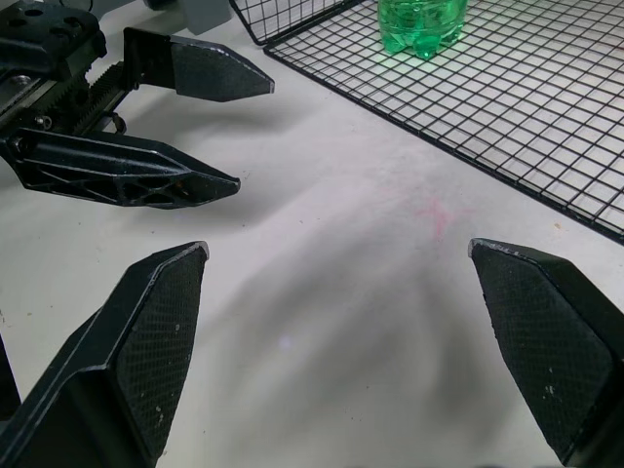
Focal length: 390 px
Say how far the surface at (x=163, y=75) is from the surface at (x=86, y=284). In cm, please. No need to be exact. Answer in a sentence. The actual distance between the surface at (x=163, y=75) and the surface at (x=86, y=284) is close to 11 cm.
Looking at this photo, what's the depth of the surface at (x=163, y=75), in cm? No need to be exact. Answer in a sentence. From the lens, the surface at (x=163, y=75) is about 19 cm away.
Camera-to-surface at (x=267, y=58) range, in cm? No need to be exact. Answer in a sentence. The z-distance from the camera to the surface at (x=267, y=58) is 31 cm.
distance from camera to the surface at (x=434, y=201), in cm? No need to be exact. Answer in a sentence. Relative to the camera, the surface at (x=434, y=201) sits at a depth of 20 cm.
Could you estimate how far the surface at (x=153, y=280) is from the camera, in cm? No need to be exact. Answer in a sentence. The estimated depth of the surface at (x=153, y=280) from the camera is 7 cm.
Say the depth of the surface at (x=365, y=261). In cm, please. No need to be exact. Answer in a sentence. The camera is separated from the surface at (x=365, y=261) by 18 cm.
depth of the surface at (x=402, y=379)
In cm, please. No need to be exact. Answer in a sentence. Along the camera's viewing axis, the surface at (x=402, y=379) is 14 cm out.
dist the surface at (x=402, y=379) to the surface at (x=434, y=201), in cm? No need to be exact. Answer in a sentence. The 3D distance between the surface at (x=402, y=379) and the surface at (x=434, y=201) comes to 9 cm.
